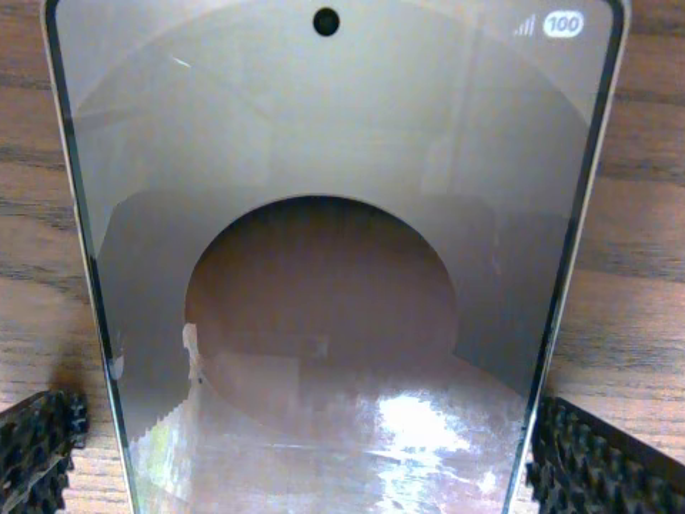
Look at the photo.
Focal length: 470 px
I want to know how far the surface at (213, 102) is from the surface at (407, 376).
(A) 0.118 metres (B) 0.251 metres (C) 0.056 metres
(C) 0.056 metres
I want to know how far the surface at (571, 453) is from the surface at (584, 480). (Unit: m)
0.005 metres
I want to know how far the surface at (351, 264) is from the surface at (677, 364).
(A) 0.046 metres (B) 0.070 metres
(B) 0.070 metres
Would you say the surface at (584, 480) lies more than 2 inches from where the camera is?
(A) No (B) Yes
(B) Yes
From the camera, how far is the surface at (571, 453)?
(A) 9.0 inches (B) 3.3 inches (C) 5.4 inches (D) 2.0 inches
(B) 3.3 inches
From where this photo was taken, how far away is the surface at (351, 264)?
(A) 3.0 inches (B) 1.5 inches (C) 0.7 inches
(A) 3.0 inches
